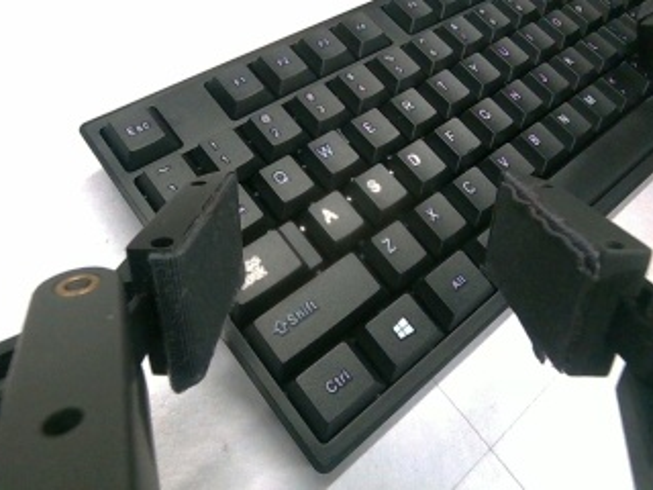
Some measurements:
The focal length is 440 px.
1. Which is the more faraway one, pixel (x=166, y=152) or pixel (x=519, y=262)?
pixel (x=166, y=152)
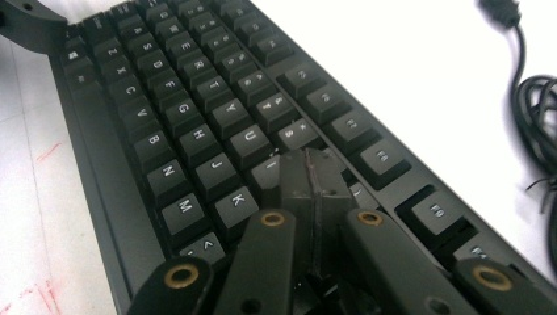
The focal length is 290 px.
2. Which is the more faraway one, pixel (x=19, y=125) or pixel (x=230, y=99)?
pixel (x=19, y=125)
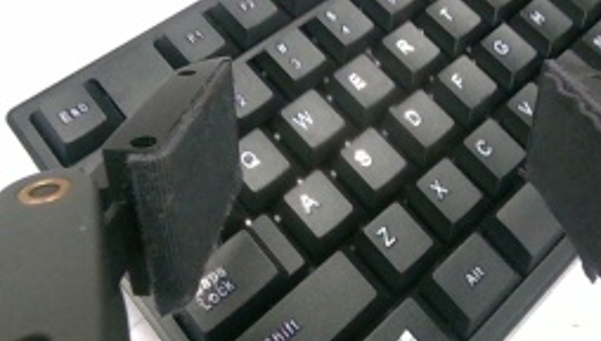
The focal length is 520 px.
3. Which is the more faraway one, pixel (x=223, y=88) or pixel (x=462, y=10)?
pixel (x=462, y=10)
